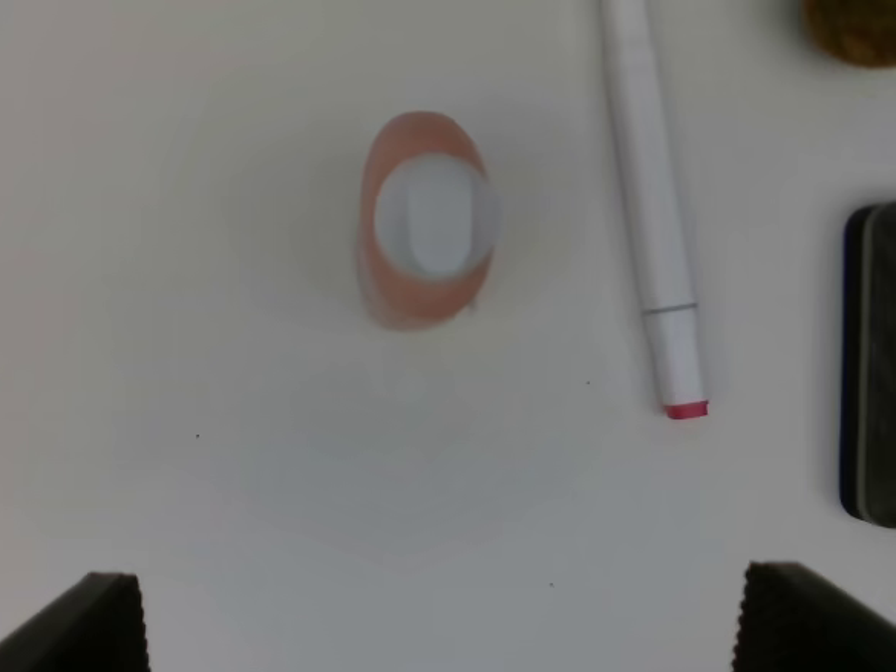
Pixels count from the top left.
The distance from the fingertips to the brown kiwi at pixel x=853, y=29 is 265 millimeters.
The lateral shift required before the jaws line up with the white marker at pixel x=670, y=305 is 86 millimeters to the right.
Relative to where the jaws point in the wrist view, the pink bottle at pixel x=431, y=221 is 27 millimeters up.
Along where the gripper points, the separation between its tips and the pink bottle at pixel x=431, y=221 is 101 millimeters.
